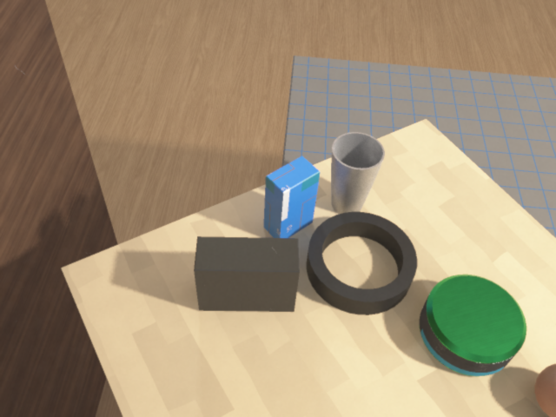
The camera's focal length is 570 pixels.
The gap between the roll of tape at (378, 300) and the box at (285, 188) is 1.8 cm.
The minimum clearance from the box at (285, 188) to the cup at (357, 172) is 2.1 cm.
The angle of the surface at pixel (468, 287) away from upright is 90 deg.
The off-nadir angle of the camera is 39 deg.
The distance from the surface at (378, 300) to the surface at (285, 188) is 12.8 cm.
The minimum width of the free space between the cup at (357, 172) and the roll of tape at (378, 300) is 1.0 cm.
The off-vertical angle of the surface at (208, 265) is 88 deg.
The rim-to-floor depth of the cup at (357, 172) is 7.5 cm.
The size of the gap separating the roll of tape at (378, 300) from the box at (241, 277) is 1.5 cm.
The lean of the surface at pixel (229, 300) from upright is 0 deg.
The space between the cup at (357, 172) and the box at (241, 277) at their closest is 8.8 cm.
